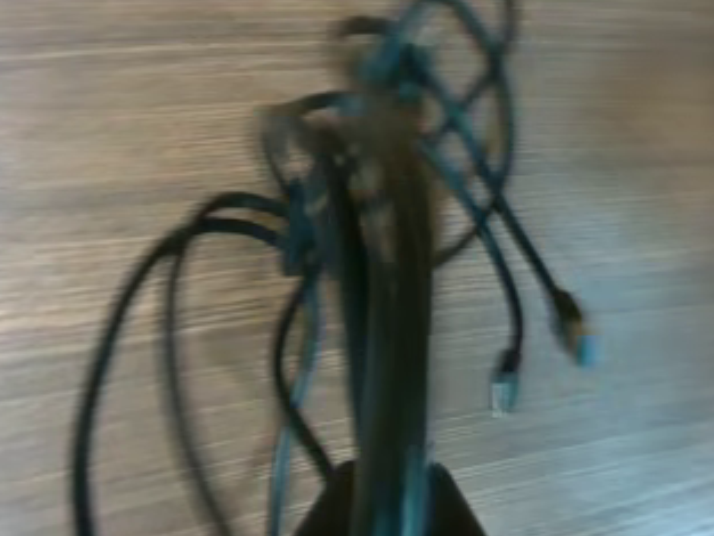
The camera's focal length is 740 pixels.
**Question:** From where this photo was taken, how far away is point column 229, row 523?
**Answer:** Point column 229, row 523 sits about 30.9 cm away.

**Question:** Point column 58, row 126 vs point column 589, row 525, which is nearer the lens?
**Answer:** The nearer one is point column 58, row 126.

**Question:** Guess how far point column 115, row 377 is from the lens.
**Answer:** It's about 28.7 cm away.

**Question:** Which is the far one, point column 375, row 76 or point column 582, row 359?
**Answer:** It's point column 582, row 359.

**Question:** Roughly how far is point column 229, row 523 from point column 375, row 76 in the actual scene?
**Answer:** approx 19.2 cm

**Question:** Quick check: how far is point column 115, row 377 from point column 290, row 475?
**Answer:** They're about 8.3 cm apart.

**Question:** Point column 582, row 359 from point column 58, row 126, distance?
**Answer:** Roughly 25.0 cm in a straight line.

